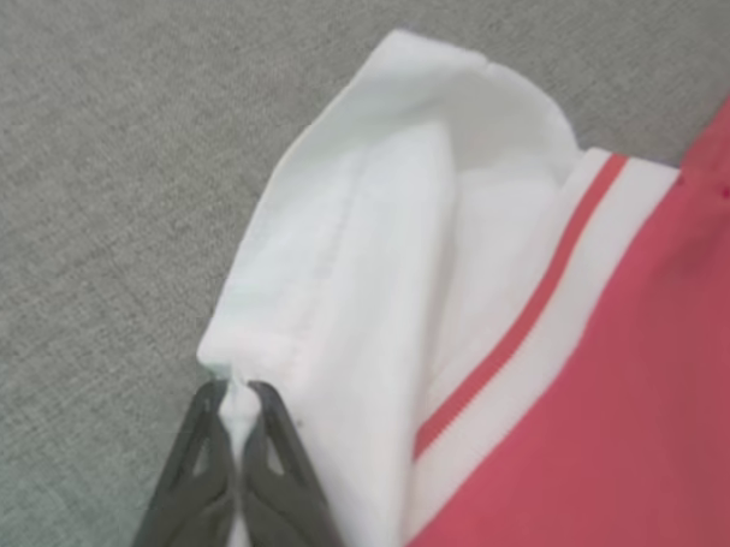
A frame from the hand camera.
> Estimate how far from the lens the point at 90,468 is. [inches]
3.7 inches.
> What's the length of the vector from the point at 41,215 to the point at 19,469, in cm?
5.3 centimeters.
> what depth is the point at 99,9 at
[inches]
5.8 inches.
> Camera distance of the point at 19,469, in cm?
9.0 centimeters.
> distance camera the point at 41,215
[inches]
4.5 inches.
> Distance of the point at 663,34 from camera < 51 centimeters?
Yes.
